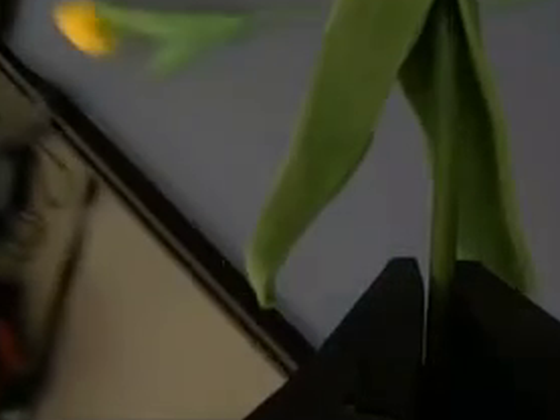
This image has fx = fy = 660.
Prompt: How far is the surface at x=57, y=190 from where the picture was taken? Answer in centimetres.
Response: approx. 234.9 centimetres

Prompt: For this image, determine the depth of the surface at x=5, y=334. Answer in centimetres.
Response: approx. 275.4 centimetres

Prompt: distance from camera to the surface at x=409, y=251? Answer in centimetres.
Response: approx. 35.7 centimetres

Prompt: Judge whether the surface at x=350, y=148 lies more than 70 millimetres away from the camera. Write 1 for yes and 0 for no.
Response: 1

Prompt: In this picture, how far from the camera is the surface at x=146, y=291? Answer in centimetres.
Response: approx. 217.9 centimetres

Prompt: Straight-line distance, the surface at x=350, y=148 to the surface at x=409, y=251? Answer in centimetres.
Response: approx. 26.5 centimetres

